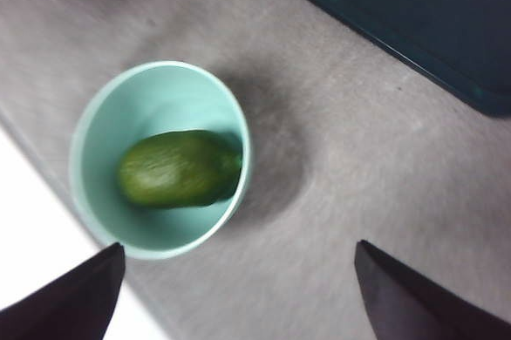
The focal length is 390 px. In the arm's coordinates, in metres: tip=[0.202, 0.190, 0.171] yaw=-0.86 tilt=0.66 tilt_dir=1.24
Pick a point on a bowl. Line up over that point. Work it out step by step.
Bowl: pixel (127, 101)
Where the gripper would land: (320, 245)
Offset right in the image: about -0.120 m
Offset up in the image: about 0.095 m
Image right, in the arm's axes = (cos(yaw), sin(yaw)) = (cos(-0.86), sin(-0.86)) = (0.652, -0.758)
Image up, in the arm's axes = (-sin(yaw), cos(yaw)) = (0.758, 0.652)
Move = offset right * image right + offset up * image up = -0.120 * (0.652, -0.758) + 0.095 * (0.758, 0.652) = (-0.006, 0.153) m
Target = tip + move = (0.202, 0.190) + (-0.006, 0.153) = (0.196, 0.343) m
Distance to move = sqrt((-0.006)^2 + 0.153^2) = 0.153 m
Lined up already (within 0.02 m)? 0.153 >= 0.02, so no
